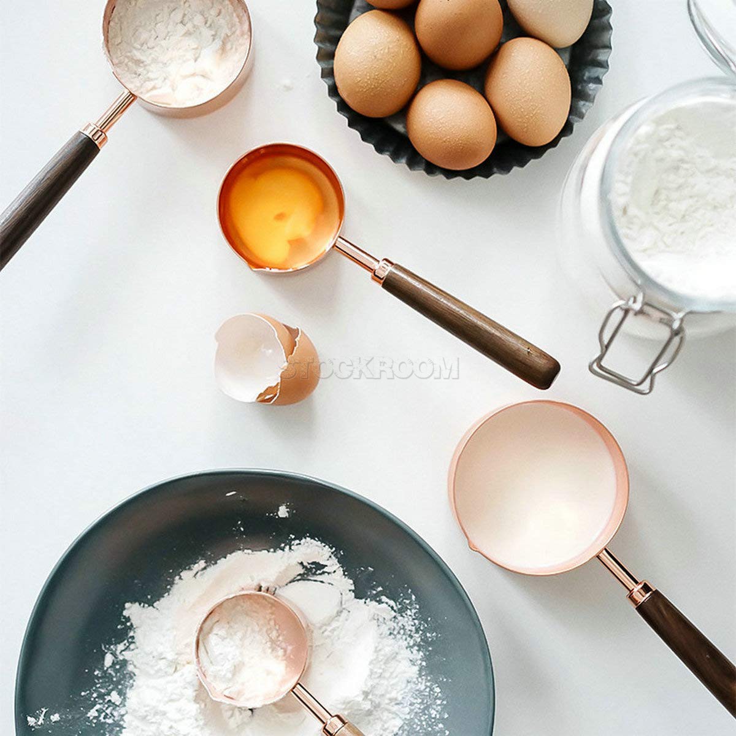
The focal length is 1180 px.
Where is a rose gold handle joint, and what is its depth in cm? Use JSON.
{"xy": [108, 118], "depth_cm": 60.1}
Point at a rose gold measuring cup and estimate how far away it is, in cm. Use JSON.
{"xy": [403, 281], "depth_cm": 56.0}
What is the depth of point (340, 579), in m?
0.628
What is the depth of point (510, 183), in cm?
62.5
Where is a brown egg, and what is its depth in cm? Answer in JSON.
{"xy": [529, 91], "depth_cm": 57.5}
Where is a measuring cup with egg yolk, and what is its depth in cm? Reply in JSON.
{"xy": [278, 210], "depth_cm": 61.6}
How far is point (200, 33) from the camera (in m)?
0.610
